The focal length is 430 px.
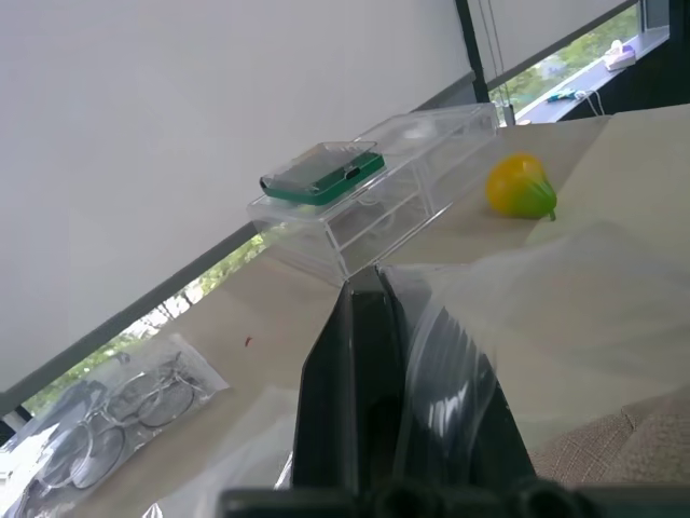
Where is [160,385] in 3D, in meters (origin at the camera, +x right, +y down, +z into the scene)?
(-0.176, 0.118, 0.400)

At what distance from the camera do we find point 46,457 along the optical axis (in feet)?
1.20

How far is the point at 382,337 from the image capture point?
0.07 m

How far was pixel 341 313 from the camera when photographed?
0.250ft

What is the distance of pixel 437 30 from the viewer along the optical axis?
0.92 m

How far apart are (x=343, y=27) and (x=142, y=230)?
528 millimetres

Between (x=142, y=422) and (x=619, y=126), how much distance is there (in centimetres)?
64.1

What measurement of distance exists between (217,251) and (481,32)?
0.75 metres

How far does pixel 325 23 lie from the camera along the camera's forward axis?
0.78 metres

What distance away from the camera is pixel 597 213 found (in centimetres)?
40.5

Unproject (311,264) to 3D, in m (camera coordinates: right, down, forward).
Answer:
(-0.043, 0.004, 0.532)

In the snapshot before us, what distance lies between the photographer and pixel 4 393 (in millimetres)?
650

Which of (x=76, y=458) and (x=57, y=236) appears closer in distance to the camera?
(x=76, y=458)

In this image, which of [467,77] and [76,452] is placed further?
[467,77]

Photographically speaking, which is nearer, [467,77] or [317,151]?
[317,151]

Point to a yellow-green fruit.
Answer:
(521, 185)

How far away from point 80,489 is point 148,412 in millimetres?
74

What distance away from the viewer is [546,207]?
16.86 inches
